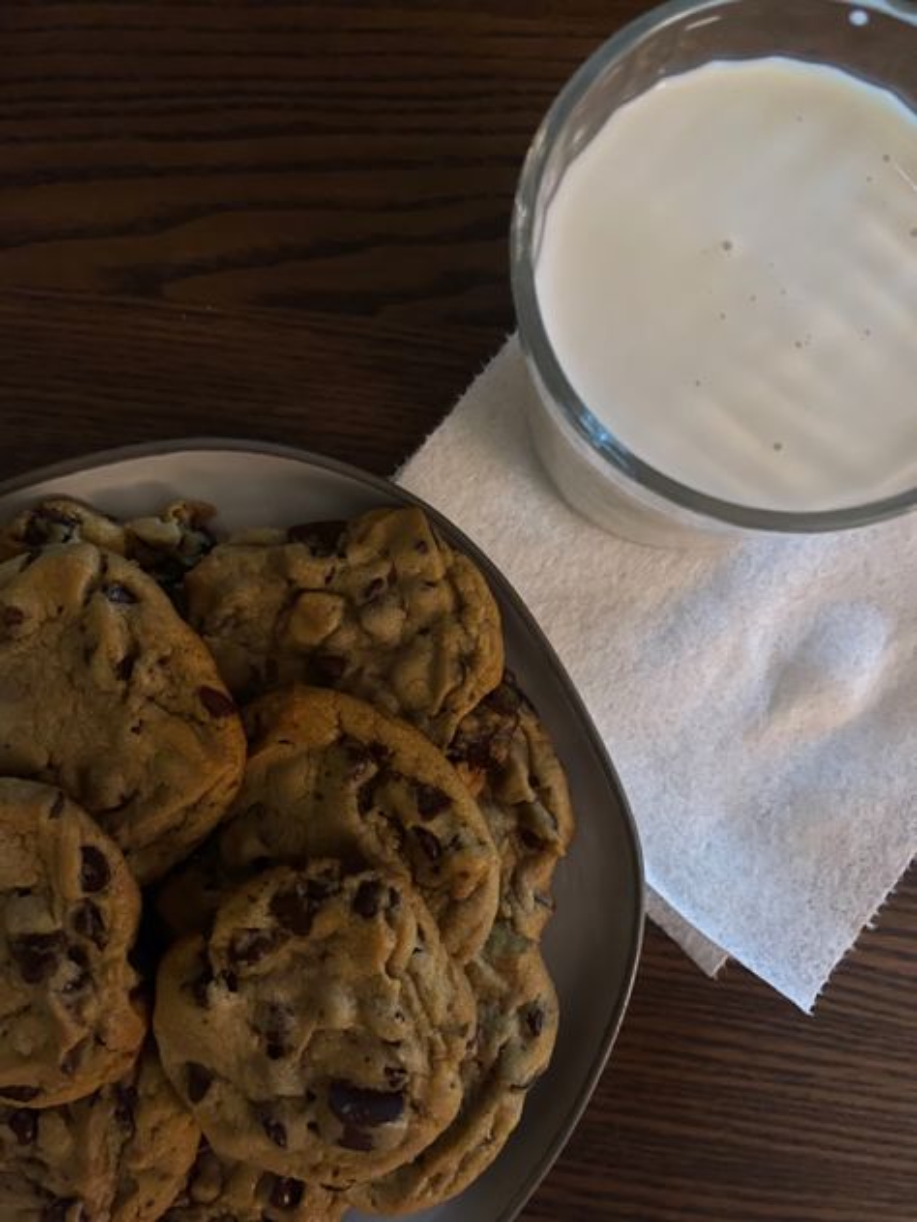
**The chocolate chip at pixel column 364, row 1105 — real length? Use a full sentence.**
In real life, the chocolate chip at pixel column 364, row 1105 is about 0.016 m long.

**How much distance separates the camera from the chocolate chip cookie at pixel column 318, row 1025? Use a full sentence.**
From the lens, the chocolate chip cookie at pixel column 318, row 1025 is about 0.450 m away.

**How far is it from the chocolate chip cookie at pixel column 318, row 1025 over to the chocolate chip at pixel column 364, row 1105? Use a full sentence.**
The chocolate chip at pixel column 364, row 1105 lies at a distance from the chocolate chip cookie at pixel column 318, row 1025 of about 0.020 m.

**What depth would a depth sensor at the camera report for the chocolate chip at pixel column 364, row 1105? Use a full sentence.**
Measured from the camera, the chocolate chip at pixel column 364, row 1105 is 0.449 m away.

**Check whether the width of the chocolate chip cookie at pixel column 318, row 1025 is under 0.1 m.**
yes

